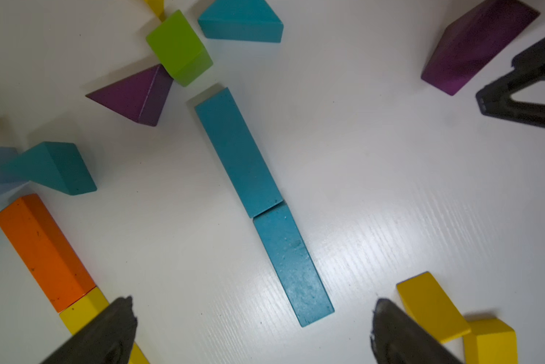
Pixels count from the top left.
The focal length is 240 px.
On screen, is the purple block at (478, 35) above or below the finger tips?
The purple block at (478, 35) appears above the finger tips in the image.

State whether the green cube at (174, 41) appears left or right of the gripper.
I'm going with left.

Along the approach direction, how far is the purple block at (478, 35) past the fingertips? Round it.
I'd say 11 cm.

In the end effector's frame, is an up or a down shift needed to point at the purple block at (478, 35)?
Go up.

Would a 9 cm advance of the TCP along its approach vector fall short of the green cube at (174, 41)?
Yep.

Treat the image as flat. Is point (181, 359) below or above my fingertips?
In the image, point (181, 359) is below the fingertips.

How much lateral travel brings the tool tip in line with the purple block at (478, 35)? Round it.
About 14 cm to the right.

